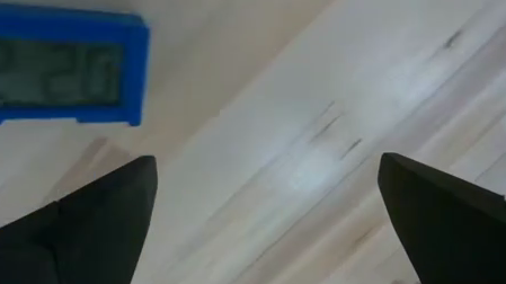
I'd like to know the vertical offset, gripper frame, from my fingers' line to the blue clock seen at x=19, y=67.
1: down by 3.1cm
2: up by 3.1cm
2
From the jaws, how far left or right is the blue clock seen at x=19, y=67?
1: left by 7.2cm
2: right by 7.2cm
1
